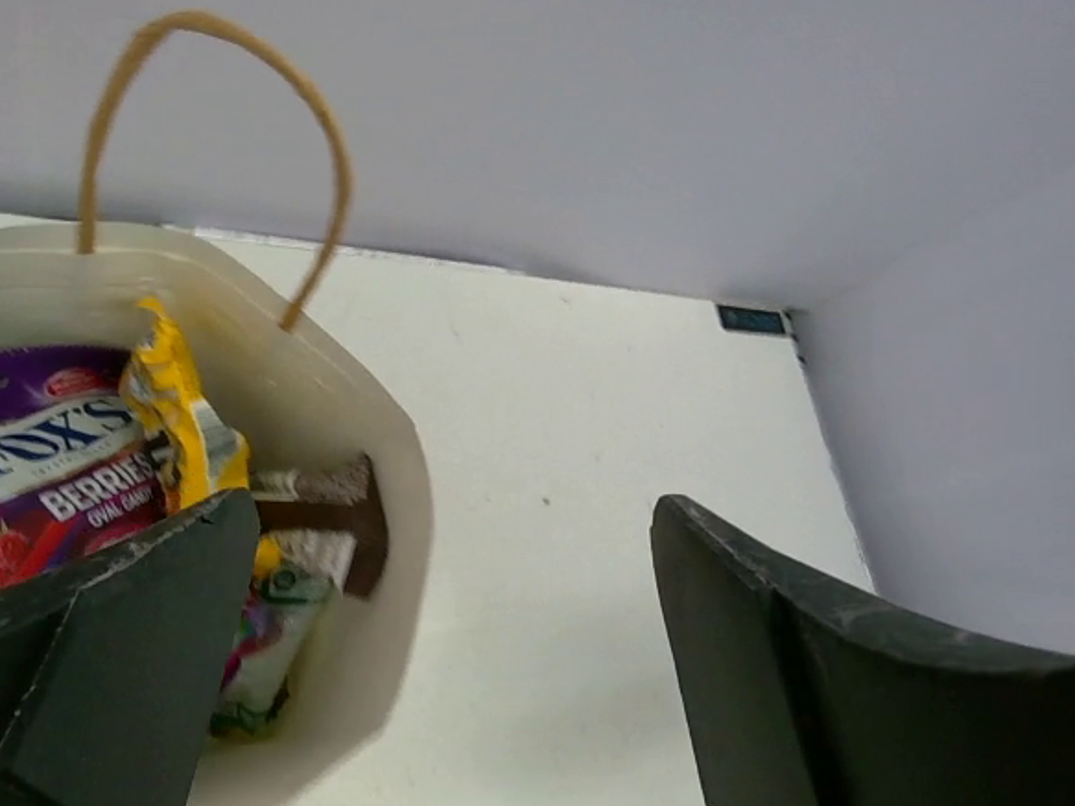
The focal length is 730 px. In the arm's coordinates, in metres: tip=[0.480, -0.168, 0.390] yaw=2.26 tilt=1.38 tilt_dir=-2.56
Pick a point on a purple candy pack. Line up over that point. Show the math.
Purple candy pack: at (24, 474)
Going straight down, the gripper lands at: (185, 690)
Gap right in the image ≈ -0.091 m
Gap up in the image ≈ 0.041 m
Image right, in the arm's axes = (cos(yaw), sin(yaw)) = (cos(2.26), sin(2.26)) = (-0.636, 0.772)
Image up, in the arm's axes = (-sin(yaw), cos(yaw)) = (-0.772, -0.636)
Move = gap right × image right + gap up × image up = -0.091 × (-0.636, 0.772) + 0.041 × (-0.772, -0.636) = (0.026, -0.096) m
New position = tip + move = (0.480, -0.168) + (0.026, -0.096) = (0.506, -0.264) m
Distance to move = √(0.026² + (-0.096)²) = 0.099 m
Lined up before moving (within 0.02 m)? 0.099 ≥ 0.02, so no
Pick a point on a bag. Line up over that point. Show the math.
Bag: at (45, 283)
Going straight down, the gripper lands at: (185, 690)
Gap right in the image ≈ -0.100 m
Gap up in the image ≈ 0.105 m
Image right, in the arm's axes = (cos(yaw), sin(yaw)) = (cos(2.26), sin(2.26)) = (-0.636, 0.772)
Image up, in the arm's axes = (-sin(yaw), cos(yaw)) = (-0.772, -0.636)
Move = gap right × image right + gap up × image up = -0.100 × (-0.636, 0.772) + 0.105 × (-0.772, -0.636) = (-0.017, -0.144) m
New position = tip + move = (0.480, -0.168) + (-0.017, -0.144) = (0.463, -0.312) m
Distance to move = √((-0.017)² + (-0.144)²) = 0.145 m
Lined up before moving (within 0.02 m)? 0.145 ≥ 0.02, so no
